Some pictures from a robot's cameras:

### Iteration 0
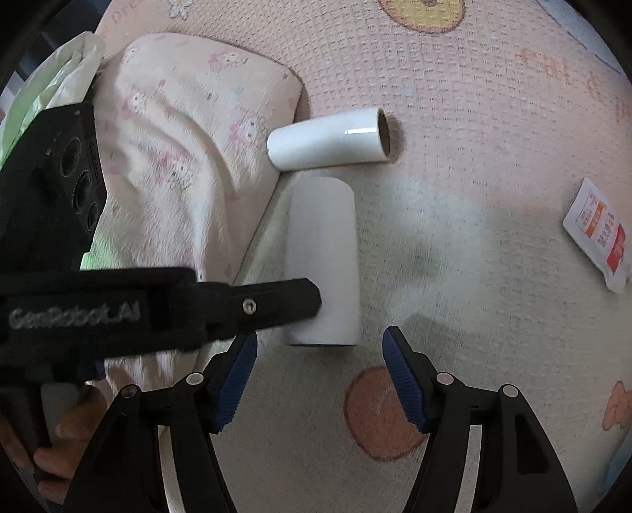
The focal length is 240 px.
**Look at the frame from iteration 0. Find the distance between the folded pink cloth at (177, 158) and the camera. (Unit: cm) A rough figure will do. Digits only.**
17


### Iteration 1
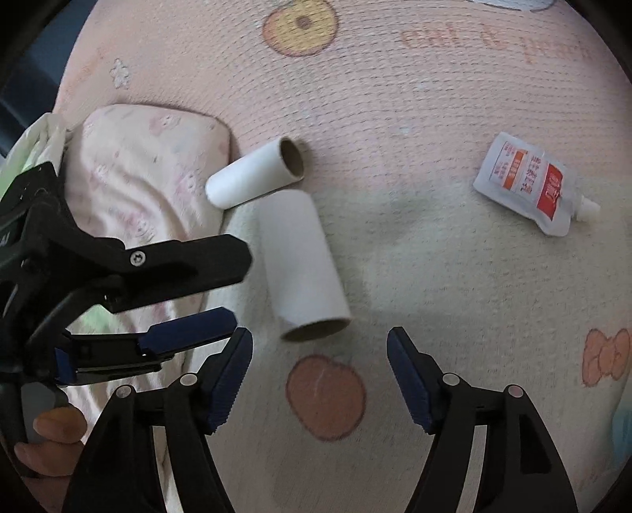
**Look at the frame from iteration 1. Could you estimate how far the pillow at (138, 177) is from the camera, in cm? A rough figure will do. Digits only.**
21

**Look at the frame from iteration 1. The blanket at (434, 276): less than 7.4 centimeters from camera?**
No


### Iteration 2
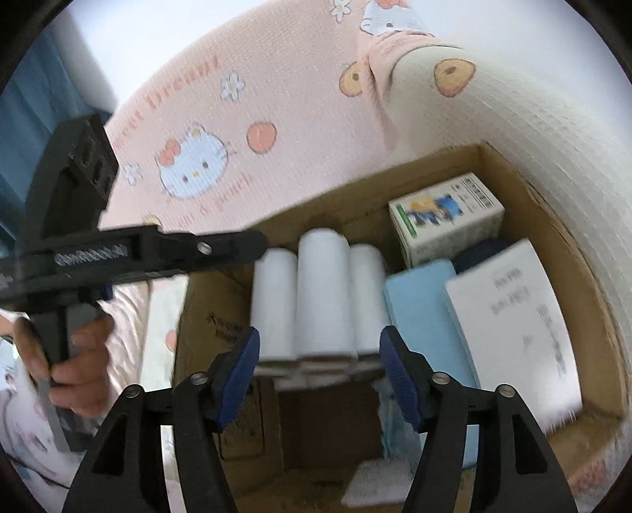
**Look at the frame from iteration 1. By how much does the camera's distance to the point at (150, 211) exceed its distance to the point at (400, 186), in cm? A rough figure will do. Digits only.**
4


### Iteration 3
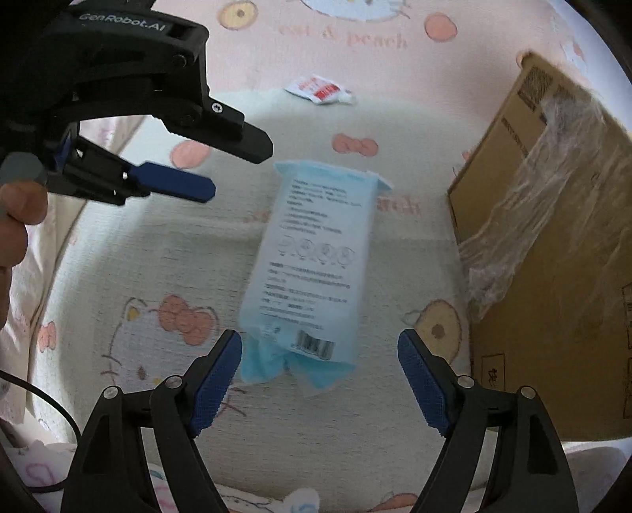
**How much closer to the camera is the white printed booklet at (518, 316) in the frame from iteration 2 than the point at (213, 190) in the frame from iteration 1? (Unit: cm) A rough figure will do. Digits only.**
11

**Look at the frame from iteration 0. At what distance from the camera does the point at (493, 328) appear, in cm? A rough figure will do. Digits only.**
11

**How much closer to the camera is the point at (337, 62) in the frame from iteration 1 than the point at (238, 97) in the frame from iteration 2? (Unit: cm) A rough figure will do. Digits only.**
22

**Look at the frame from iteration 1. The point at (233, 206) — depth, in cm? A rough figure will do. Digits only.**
24

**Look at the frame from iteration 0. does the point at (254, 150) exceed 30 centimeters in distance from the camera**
No

